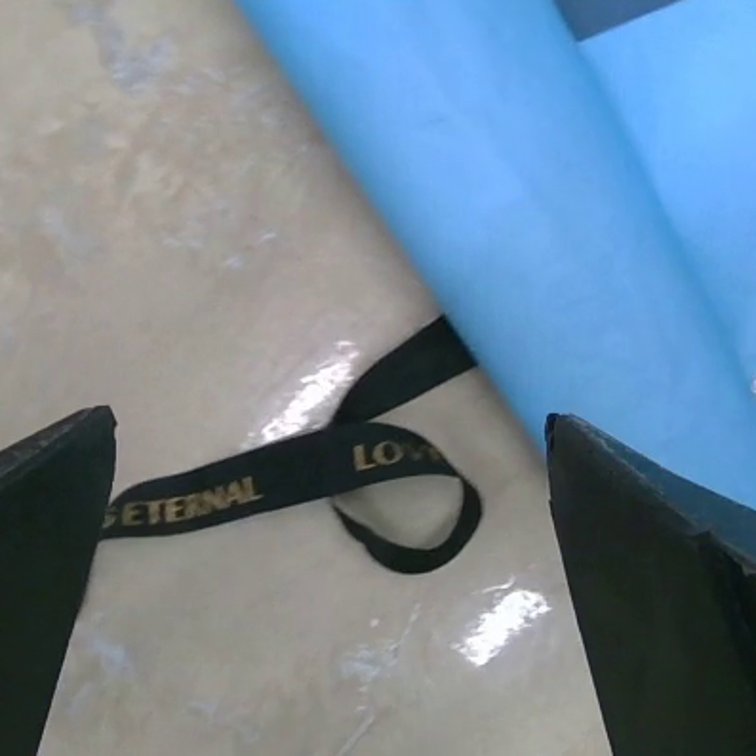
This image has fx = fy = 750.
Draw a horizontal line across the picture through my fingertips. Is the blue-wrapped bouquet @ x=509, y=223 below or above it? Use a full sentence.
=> In the picture, the blue-wrapped bouquet @ x=509, y=223 is above the fingertips.
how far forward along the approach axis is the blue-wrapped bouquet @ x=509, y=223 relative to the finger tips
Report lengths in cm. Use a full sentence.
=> For the fingertips to be even with the blue-wrapped bouquet @ x=509, y=223, the arm must advance 10.1 centimetres.
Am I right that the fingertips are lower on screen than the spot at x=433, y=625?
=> No.
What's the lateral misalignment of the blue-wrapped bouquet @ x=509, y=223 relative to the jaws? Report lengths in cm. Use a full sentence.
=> The left/right gap between the gripper fingers and the blue-wrapped bouquet @ x=509, y=223 measures 5.5 centimetres right.
